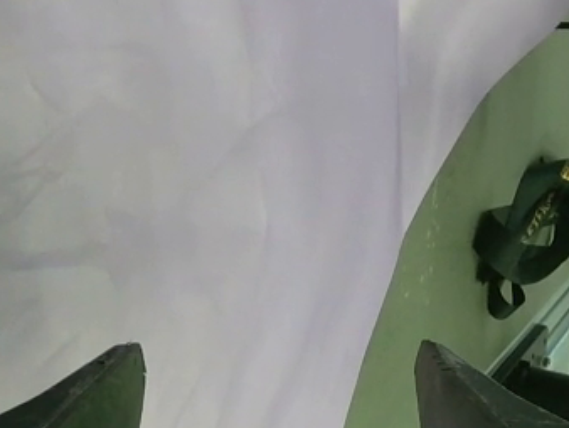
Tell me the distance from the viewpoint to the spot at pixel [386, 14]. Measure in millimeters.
302 millimeters
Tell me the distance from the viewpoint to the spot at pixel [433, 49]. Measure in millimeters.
349 millimeters
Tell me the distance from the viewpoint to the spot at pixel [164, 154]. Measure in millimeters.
199 millimeters
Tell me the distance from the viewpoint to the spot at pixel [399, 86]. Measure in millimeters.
324 millimeters
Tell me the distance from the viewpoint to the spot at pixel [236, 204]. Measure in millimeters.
231 millimeters
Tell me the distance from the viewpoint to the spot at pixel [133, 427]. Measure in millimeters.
138 millimeters
